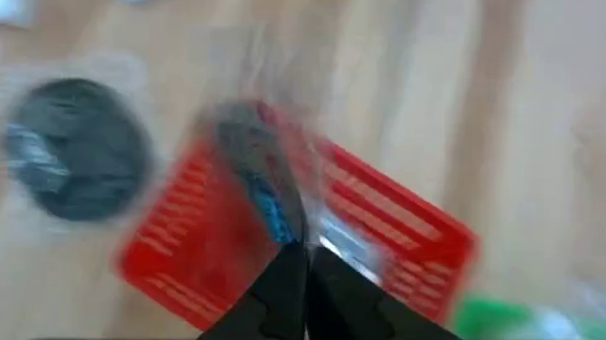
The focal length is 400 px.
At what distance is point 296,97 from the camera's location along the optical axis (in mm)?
282

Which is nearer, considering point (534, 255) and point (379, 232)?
point (379, 232)

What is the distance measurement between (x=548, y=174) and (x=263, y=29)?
0.23 meters

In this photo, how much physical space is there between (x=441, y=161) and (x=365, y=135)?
0.06 m

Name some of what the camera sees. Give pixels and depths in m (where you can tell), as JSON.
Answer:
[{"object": "disc", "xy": [250, 161]}, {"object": "red basket", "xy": [390, 232], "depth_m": 0.249}]

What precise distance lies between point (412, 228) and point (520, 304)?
0.349 ft

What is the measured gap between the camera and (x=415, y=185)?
0.928ft

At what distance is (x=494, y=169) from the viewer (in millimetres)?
300

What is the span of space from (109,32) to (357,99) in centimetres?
17.7

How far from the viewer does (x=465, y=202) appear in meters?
0.29

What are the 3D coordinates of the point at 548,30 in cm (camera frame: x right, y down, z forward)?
(19.7, -11.2, 34.8)

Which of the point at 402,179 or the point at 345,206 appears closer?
the point at 345,206

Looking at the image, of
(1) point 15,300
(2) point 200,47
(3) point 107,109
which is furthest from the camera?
(2) point 200,47

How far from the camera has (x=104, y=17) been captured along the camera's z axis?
269 millimetres

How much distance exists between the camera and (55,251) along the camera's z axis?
0.22 meters

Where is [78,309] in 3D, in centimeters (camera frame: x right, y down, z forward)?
(-12.8, 8.0, 21.5)

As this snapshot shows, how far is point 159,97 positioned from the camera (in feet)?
0.86

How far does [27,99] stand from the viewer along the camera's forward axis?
24.1cm
